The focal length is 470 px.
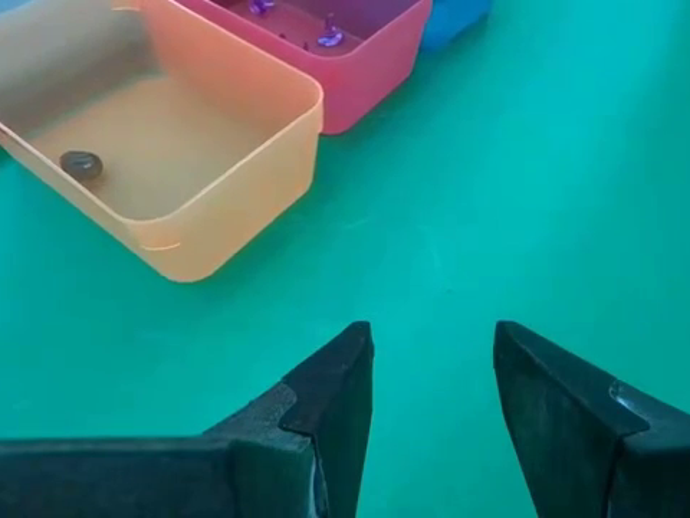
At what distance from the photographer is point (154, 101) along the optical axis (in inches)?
13.84

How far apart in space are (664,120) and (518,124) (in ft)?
0.43

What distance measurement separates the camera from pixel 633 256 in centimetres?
28.6

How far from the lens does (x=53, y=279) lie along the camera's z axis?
0.27 meters

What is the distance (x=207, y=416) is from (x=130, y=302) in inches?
3.13

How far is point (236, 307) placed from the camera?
0.26 metres

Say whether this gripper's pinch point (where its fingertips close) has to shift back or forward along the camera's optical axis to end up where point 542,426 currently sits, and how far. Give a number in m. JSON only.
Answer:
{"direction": "back", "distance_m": 0.031}

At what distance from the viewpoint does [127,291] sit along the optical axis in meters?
0.27

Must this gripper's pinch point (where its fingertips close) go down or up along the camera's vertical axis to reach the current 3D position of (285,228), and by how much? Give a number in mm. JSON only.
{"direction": "up", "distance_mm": 39}

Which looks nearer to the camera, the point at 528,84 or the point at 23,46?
the point at 23,46

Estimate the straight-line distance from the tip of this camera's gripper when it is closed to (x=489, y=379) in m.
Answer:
0.15

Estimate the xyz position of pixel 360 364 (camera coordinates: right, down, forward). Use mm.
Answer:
(3, 19, 85)

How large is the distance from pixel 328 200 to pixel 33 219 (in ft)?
0.57

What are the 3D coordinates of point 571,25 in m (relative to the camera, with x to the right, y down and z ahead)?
(0.223, -0.230, 0.437)

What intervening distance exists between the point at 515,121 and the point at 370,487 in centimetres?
28.4

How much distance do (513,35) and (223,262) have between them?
0.34 m

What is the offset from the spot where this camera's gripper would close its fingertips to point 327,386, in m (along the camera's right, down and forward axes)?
(-0.024, 0.000, -0.034)

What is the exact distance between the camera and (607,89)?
1.255 ft

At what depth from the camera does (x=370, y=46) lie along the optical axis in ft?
0.98

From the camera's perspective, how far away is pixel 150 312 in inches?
10.27

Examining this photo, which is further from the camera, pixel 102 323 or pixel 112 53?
pixel 112 53

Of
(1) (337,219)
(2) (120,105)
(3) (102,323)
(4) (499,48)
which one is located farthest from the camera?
(4) (499,48)

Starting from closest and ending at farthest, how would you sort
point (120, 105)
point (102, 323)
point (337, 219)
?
1. point (102, 323)
2. point (337, 219)
3. point (120, 105)

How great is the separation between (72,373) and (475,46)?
1.279ft

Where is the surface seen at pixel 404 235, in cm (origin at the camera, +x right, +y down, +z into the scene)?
(3.8, -1.5, 29.3)

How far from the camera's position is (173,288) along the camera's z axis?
27.0 centimetres

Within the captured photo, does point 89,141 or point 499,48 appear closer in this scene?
point 89,141
